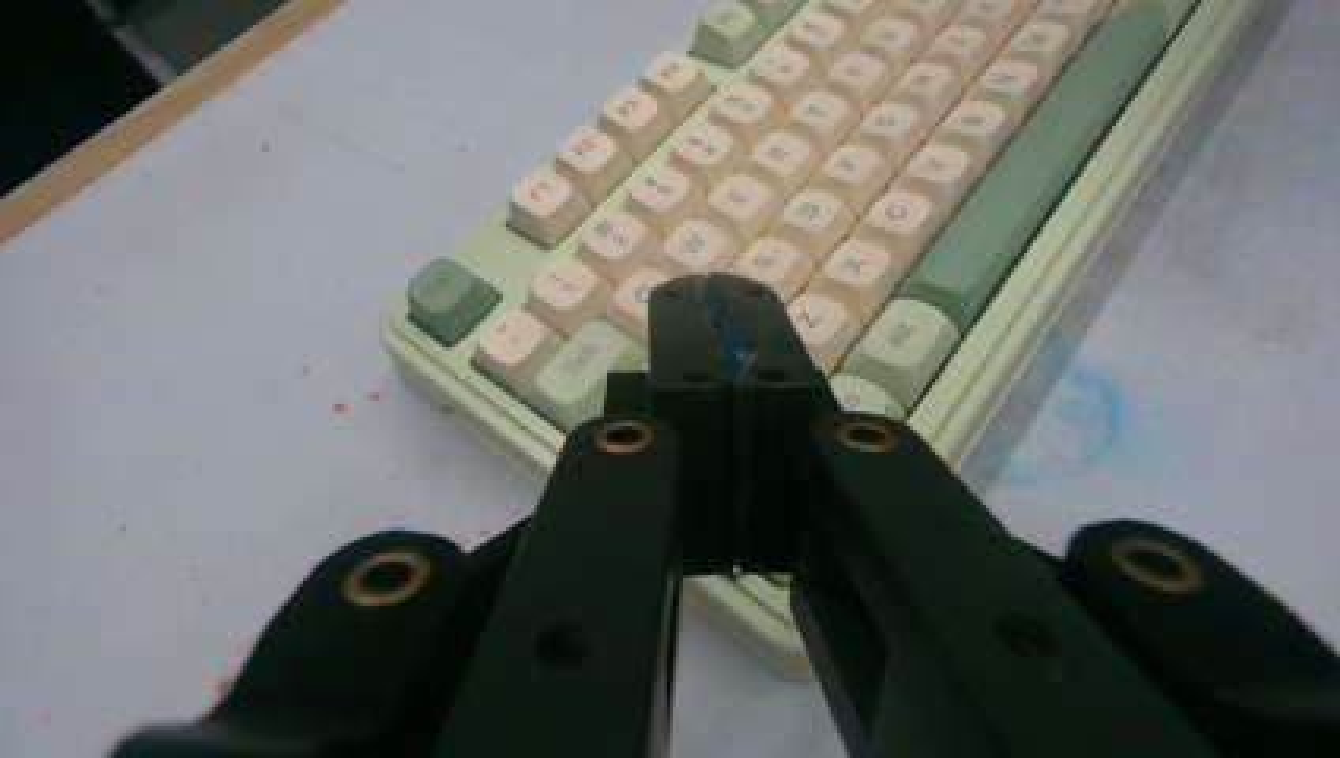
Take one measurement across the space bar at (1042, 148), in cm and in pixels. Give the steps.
Actual span: about 1.7 cm
Edges: (1020, 133), (1077, 173)
Apparent span = sqrt((1077 - 1020)^2 + (173 - 133)^2) = 70 px
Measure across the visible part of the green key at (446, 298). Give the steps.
Actual span: about 1.8 cm
Edges: (420, 324), (470, 275)
Apparent span = sqrt((470 - 420)^2 + (324 - 275)^2) = 70 px
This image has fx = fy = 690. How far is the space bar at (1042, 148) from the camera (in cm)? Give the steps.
Depth = focal length * actual span / apparent span = 690 * 1.7 / 70 = 16.8 cm
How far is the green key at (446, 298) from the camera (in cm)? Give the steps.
Depth = focal length * actual span / apparent span = 690 * 1.8 / 70 = 17.7 cm
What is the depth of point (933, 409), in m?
0.145
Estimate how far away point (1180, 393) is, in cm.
15.8
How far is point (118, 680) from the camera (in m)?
0.176
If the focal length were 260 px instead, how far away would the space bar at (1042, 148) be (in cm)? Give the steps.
Depth = focal length * actual span / apparent span = 260 * 1.7 / 70 = 6.3 cm
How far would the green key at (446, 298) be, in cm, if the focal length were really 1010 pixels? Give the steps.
Depth = focal length * actual span / apparent span = 1010 * 1.8 / 70 = 26.0 cm
